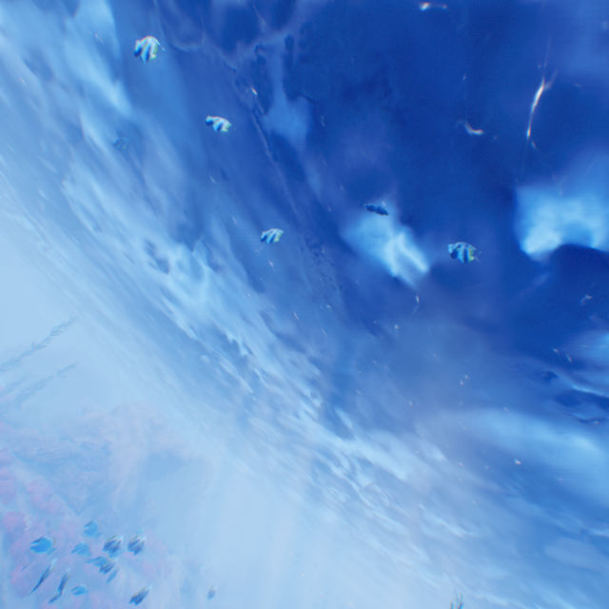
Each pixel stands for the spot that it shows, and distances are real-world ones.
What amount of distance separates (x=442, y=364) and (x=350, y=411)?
21.3ft

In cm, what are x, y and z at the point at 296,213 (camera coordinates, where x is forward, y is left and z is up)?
(856, 23, 256)

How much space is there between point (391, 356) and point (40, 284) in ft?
174

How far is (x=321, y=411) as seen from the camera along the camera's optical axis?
53.3 ft

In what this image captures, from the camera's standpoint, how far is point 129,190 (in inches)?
508

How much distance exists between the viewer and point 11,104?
1395 cm

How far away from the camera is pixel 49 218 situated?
21.5 m

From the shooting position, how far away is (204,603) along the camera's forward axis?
24516mm

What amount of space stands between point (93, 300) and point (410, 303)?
107 ft

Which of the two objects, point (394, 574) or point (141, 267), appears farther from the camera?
point (394, 574)

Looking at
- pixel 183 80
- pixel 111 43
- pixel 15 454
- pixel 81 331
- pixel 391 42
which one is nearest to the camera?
pixel 391 42

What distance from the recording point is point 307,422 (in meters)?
18.5

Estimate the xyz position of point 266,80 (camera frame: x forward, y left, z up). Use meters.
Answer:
(6.65, 0.82, 4.89)

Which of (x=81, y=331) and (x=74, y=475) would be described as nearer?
(x=74, y=475)

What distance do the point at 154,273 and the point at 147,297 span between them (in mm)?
4224

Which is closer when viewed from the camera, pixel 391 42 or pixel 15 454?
pixel 391 42

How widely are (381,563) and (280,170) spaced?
4113cm

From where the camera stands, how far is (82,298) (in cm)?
3297

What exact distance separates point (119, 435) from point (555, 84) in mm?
32779

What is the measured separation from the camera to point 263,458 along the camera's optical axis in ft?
107

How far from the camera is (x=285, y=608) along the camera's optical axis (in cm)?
4847

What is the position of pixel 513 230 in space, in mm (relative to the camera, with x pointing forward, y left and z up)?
(5812, -3987, 1408)

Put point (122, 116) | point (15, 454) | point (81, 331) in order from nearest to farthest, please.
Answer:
point (122, 116) → point (15, 454) → point (81, 331)
